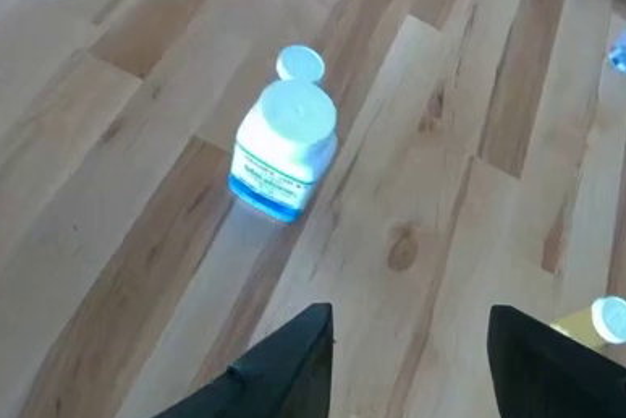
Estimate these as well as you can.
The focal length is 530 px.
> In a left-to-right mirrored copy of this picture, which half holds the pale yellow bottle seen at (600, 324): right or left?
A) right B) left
B)
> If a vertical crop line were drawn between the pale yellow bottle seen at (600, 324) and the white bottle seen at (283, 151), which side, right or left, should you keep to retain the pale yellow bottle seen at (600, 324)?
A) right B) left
A)
